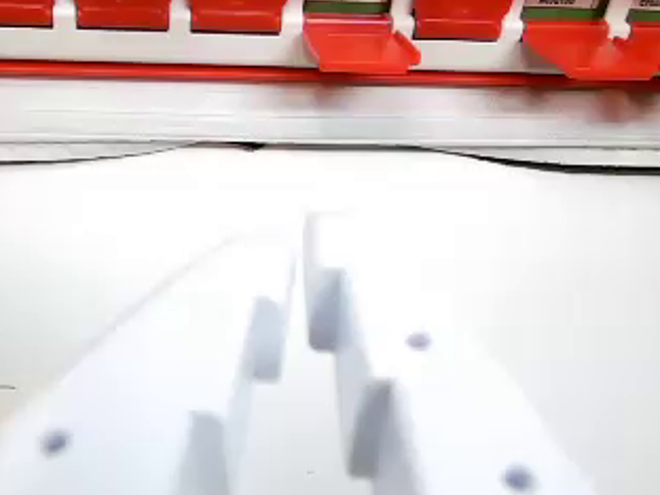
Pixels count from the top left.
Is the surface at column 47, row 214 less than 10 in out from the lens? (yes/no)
yes
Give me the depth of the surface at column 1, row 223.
21 cm.
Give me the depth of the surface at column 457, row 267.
About 24 cm from the camera.
